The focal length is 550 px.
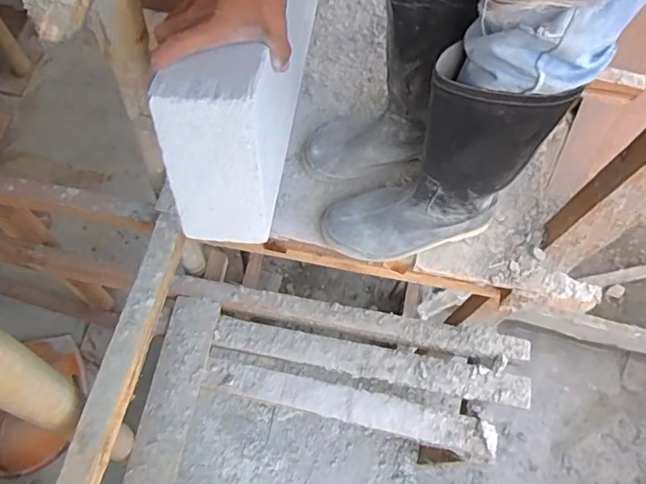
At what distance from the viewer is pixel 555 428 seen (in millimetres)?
2545

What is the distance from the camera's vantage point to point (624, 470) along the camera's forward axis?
8.109 feet

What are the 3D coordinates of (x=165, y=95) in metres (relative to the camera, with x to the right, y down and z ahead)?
(-0.141, -0.131, 0.484)

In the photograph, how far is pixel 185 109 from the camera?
0.491 metres

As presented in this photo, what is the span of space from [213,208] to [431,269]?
0.382 metres

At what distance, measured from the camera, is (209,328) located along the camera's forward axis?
120.1cm

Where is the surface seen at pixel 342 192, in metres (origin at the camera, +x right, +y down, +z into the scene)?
(0.030, -0.079, 0.874)

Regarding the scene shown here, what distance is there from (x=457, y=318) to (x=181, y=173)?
33.11 inches

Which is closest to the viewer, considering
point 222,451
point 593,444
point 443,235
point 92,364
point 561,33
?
point 561,33

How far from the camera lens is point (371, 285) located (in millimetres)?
2666

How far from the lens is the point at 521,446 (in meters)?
2.492

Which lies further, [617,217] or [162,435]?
[162,435]

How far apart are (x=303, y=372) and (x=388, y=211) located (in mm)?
1011

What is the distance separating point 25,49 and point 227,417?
164.8 cm

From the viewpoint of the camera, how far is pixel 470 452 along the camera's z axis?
1.165m

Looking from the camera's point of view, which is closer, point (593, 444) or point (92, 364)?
point (92, 364)

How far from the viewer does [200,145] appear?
0.527 metres

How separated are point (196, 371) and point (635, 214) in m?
0.855

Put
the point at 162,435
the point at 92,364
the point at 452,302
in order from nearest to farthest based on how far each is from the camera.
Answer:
1. the point at 162,435
2. the point at 92,364
3. the point at 452,302

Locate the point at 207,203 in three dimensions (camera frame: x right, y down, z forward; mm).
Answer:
(-124, -41, 580)

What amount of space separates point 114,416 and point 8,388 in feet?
0.652

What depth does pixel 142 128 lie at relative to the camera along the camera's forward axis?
763mm
